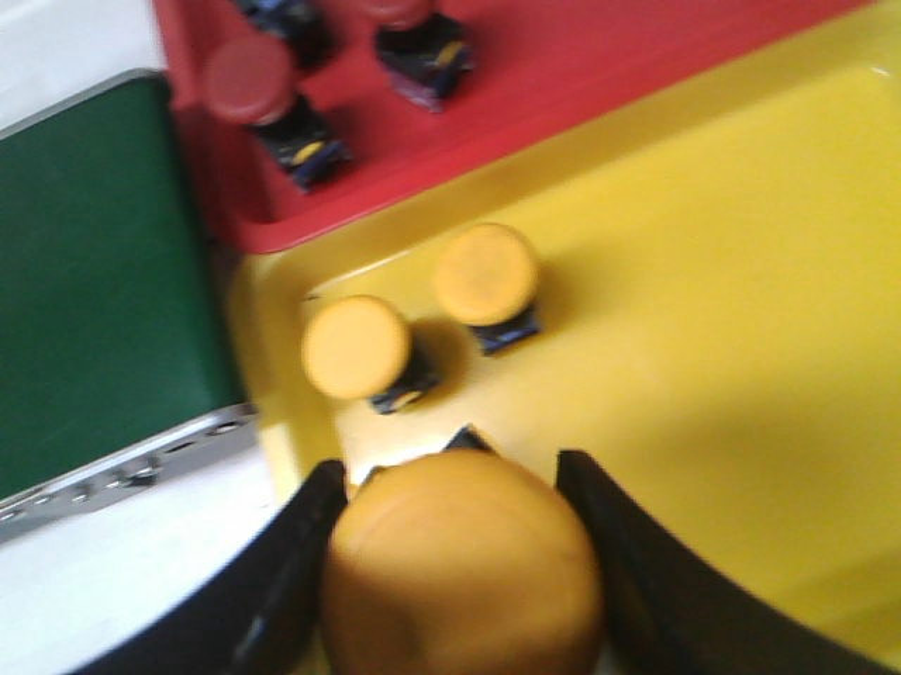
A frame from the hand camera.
Prompt: 1.7 centimetres: is the yellow button at [486, 274] wider than that? Answer yes or no.
Response: yes

Prompt: Compute the norm of the vector from the yellow-capped btn at [461, 570] to the yellow button at [486, 274]. Round it.
Response: 17 centimetres

